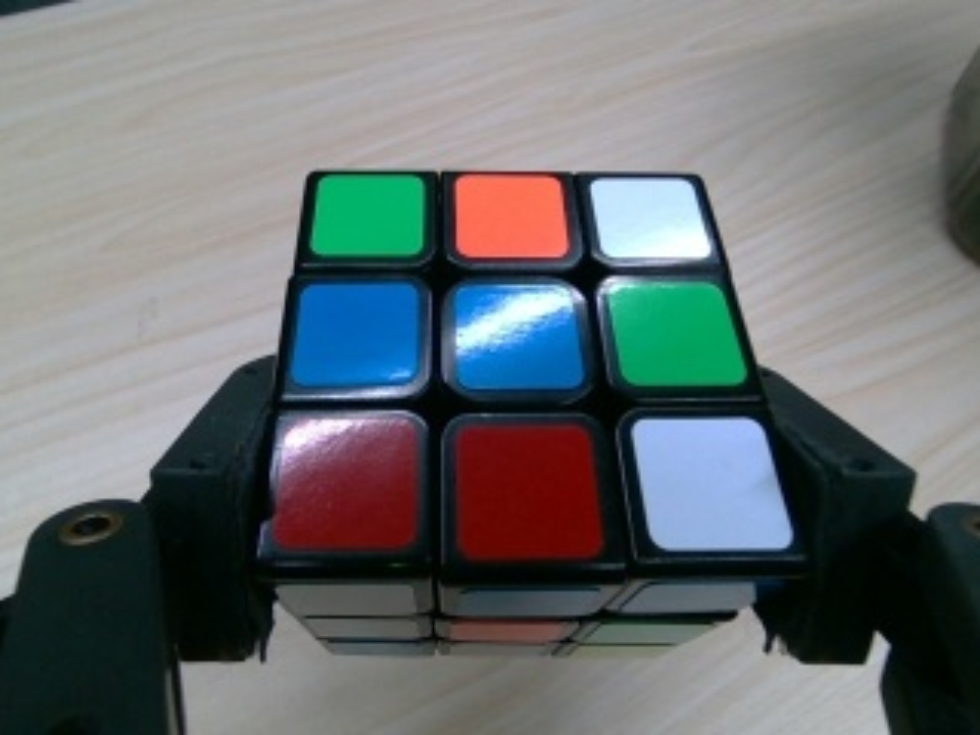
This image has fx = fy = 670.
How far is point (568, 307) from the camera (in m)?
0.083
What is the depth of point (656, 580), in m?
0.066
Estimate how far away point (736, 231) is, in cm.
25.5
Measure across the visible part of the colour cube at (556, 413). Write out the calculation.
Physical size ≈ 5.6 cm
Edge pixels: (277, 413), (767, 413)
Size in pixels = 767 − 277 = 490 px
